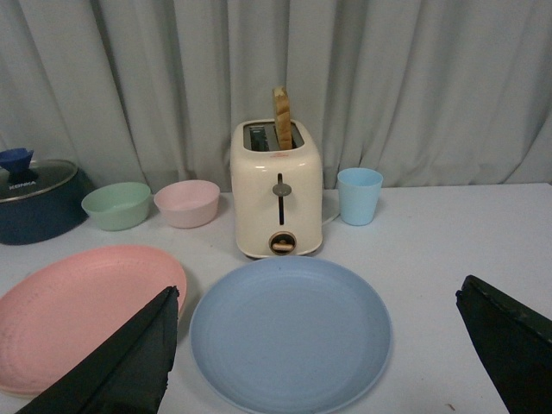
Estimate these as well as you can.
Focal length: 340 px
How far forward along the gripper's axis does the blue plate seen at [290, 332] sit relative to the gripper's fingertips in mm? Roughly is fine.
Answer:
Roughly 201 mm
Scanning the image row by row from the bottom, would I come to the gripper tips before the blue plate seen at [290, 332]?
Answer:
No
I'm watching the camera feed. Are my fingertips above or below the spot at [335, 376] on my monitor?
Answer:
Above
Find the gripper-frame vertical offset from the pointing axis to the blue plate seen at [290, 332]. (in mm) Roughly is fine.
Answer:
Down: 255 mm
